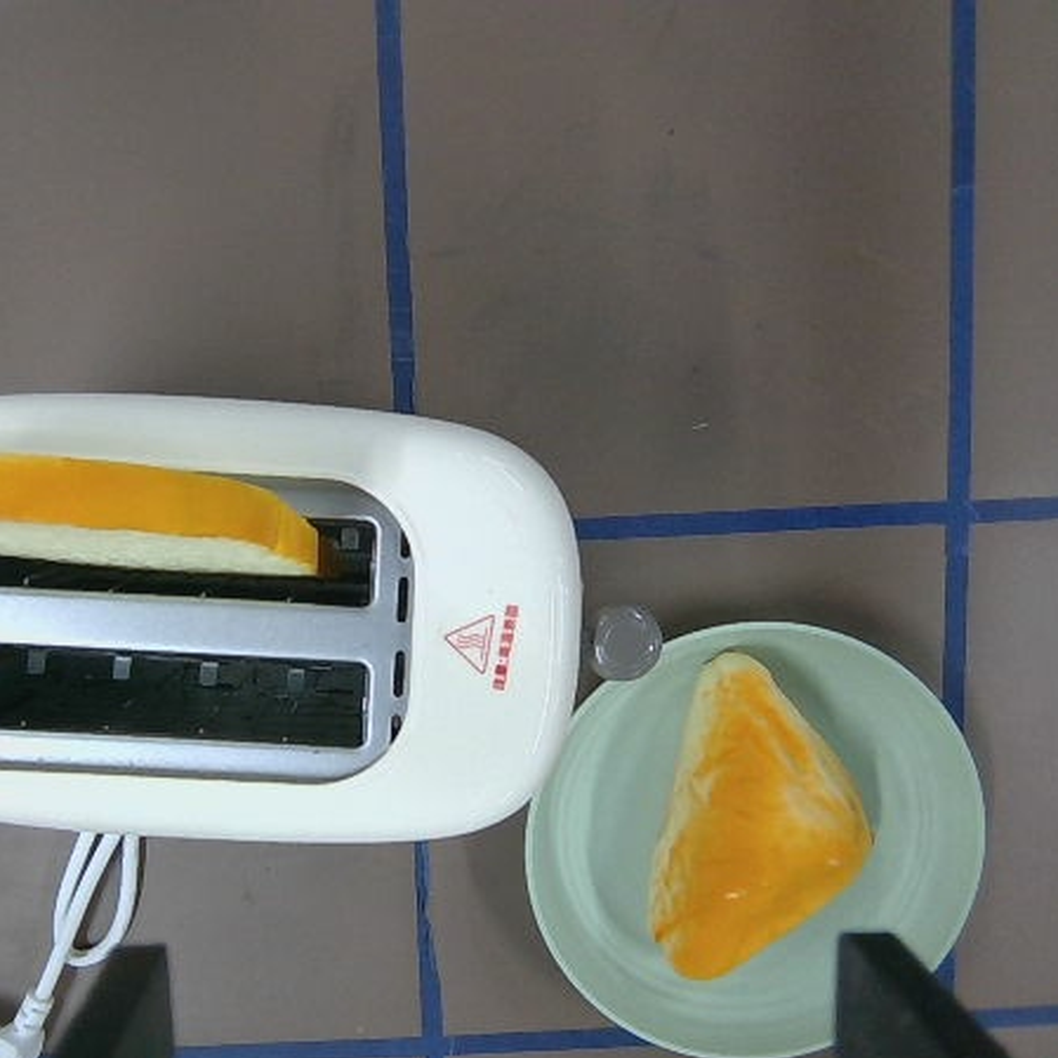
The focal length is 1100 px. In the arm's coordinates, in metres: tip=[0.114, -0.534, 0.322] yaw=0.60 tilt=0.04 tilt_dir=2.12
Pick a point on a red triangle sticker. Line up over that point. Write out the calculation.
Red triangle sticker: at (470, 642)
Going straight down, the gripper lands at: (457, 722)
Error right in the picture ~ 0.005 m
Error up in the picture ~ 0.023 m
Picture right, in the arm's axes = (cos(yaw), sin(yaw)) = (cos(0.60), sin(0.60)) = (0.825, 0.565)
Picture up, in the arm's axes = (-sin(yaw), cos(yaw)) = (-0.565, 0.825)
Move = error right * picture right + error up * picture up = 0.005 * (0.825, 0.565) + 0.023 * (-0.565, 0.825) = (-0.009, 0.022) m
New position = tip + move = (0.114, -0.534) + (-0.009, 0.022) = (0.105, -0.512) m
Length of the move = sqrt((-0.009)**2 + 0.022**2) = 0.024 m
Lined up already (within 0.02 m)? 0.024 >= 0.02, so no
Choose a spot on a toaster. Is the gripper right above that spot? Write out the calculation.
Toaster: at (380, 701)
Going straight down, the gripper lands at: (457, 722)
Error right in the picture ~ -0.021 m
Error up in the picture ~ 0.006 m
Picture right, in the arm's axes = (cos(yaw), sin(yaw)) = (cos(0.60), sin(0.60)) = (0.825, 0.565)
Picture up, in the arm's axes = (-sin(yaw), cos(yaw)) = (-0.565, 0.825)
Move = error right * picture right + error up * picture up = -0.021 * (0.825, 0.565) + 0.006 * (-0.565, 0.825) = (-0.021, -0.007) m
New position = tip + move = (0.114, -0.534) + (-0.021, -0.007) = (0.093, -0.541) m
Length of the move = sqrt((-0.021)**2 + (-0.007)**2) = 0.022 m
Lined up (within 0.02 m)? 0.022 >= 0.02, so no
